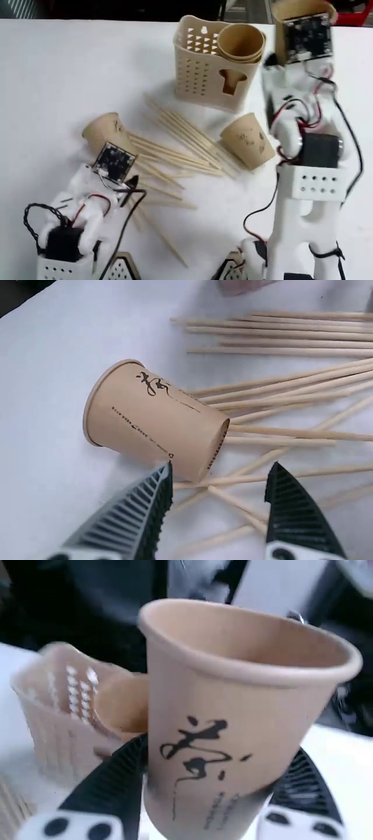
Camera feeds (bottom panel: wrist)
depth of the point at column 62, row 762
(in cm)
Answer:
It's roughly 29.7 centimetres from the lens.
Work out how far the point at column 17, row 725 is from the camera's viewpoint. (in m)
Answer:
It's roughly 0.373 metres from the lens.
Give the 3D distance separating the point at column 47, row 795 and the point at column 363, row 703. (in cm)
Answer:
They're about 192.9 centimetres apart.
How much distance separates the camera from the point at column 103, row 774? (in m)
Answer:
The depth is 0.096 metres.
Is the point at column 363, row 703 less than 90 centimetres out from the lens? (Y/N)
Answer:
N
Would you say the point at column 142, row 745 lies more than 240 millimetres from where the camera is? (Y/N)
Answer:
N
